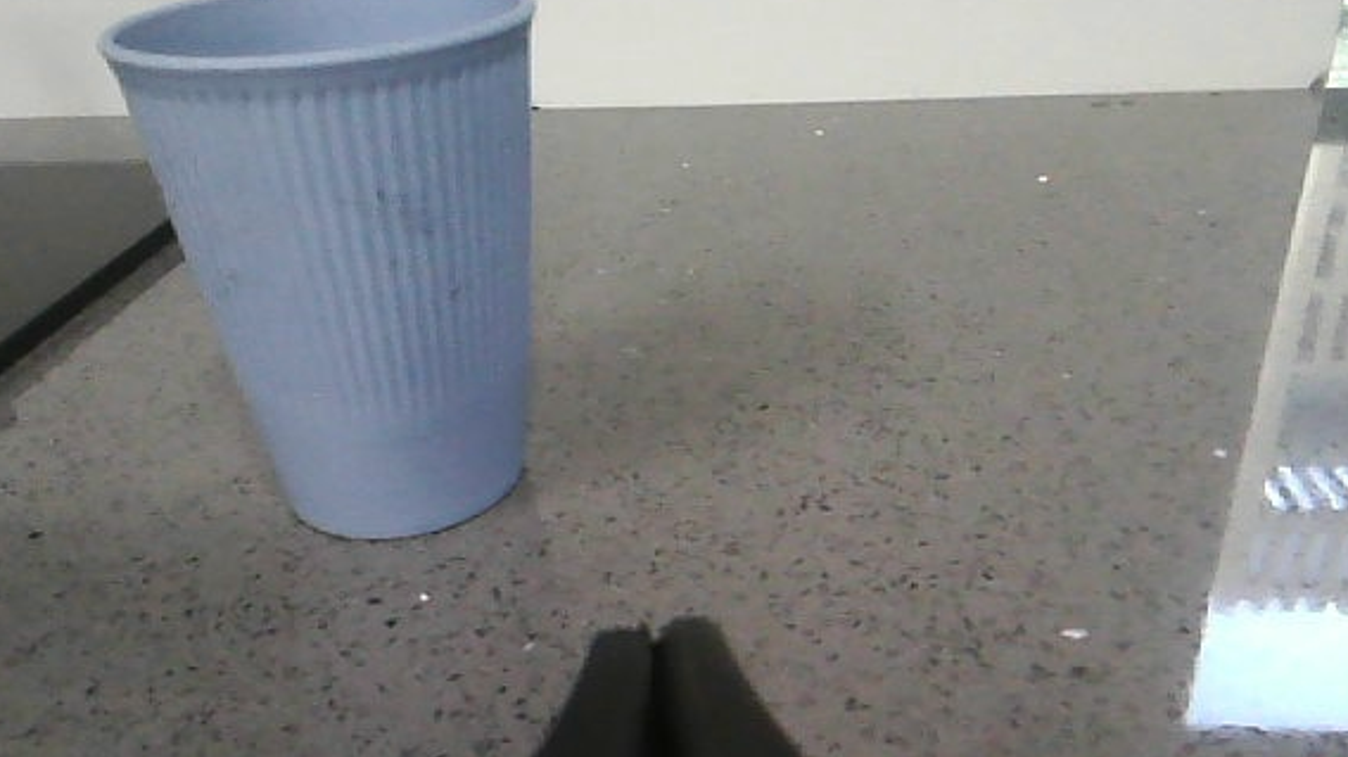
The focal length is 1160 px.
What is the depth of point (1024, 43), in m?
0.53
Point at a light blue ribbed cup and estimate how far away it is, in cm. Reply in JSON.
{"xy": [350, 255], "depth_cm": 21.5}
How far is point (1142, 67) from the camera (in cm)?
52.6
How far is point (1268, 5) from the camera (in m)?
0.51
